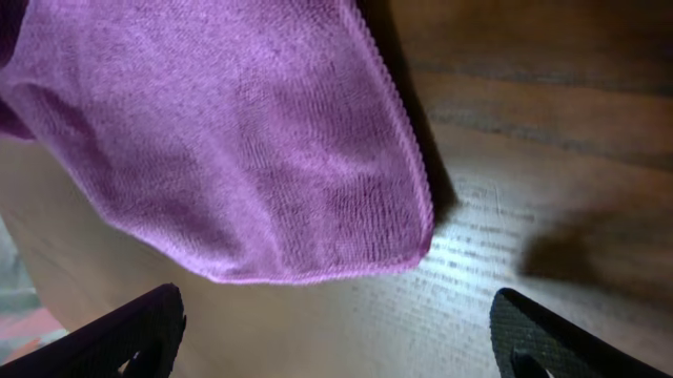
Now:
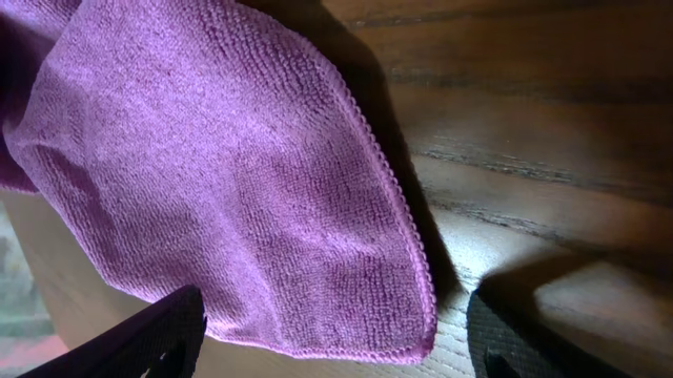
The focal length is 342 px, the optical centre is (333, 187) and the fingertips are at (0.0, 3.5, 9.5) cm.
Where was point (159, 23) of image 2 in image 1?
out of view
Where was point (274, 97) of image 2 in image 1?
[281, 12]
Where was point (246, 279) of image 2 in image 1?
[245, 218]
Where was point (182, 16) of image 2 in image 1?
out of view
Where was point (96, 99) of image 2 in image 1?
[91, 33]
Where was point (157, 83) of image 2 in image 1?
[157, 11]
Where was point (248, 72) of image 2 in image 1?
out of view
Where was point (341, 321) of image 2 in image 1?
[341, 240]
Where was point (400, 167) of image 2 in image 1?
[401, 80]
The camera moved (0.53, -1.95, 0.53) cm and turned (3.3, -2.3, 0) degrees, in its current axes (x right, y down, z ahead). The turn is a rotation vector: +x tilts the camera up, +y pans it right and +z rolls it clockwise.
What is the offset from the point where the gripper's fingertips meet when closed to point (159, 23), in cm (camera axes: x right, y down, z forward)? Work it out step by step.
Same point in image 1: out of view, so can't triangulate
Depth by eye ≈ 10.4 cm
Right of the camera = (x − centre x) × depth / focal length = (159 − 333) × 10.4 / 342 = -5.3 cm
Down from the camera = (y − centre y) × depth / focal length = (23 − 187) × 10.4 / 342 = -5.0 cm
From the fingertips = (right, down, depth) − fingertips = (-5.3, -5.0, 10.4) − (0.0, 3.5, 9.5) = (-5.3, -8.5, 0.9) cm
Would the fingertips close on that exact spot? no
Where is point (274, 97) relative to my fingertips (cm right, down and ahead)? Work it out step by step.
Same point in image 1: (281, 12)
Lens distortion: small
With the camera's turn undone = (281, 12) rotated by (-3.3, 2.3, 0) degrees = (296, 37)
Shift in y = 37 − 97 = -60 px
Pixels from centre = 37 − 187 = -150 px
Depth = (focal length × move down − pixels from centre × move ahead) / shift = (342 × (-1.95) − (-150) × 0.53) / (-60) = (-666.9 − (-79.5)) / (-60) = -587.4 / (-60) = 9.8 cm
Right of the camera = (x − centre x) × depth / focal length = (274 − 333) × 9.8 / 342 = -1.7 cm
Down from the camera = (y − centre y) × depth / focal length = (97 − 187) × 9.8 / 342 = -2.6 cm
From the fingertips = (right, down, depth) − fingertips = (-1.7, -2.6, 9.8) − (0.0, 3.5, 9.5) = (-1.7, -6.1, 0.3) cm
Would the fingertips close on that exact spot? no
